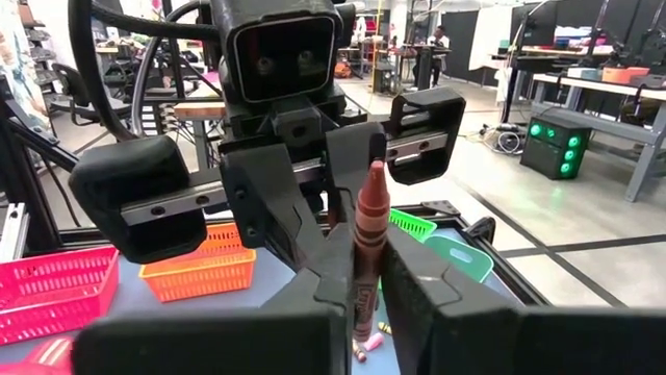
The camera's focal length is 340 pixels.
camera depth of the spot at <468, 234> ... 600 millimeters.
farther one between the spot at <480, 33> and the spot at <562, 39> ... The spot at <480, 33>.
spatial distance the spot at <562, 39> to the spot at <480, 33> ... 1181 millimeters.
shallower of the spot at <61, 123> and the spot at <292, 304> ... The spot at <292, 304>.
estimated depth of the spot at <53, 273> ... 481 millimeters.
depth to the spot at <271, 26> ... 138 millimeters.
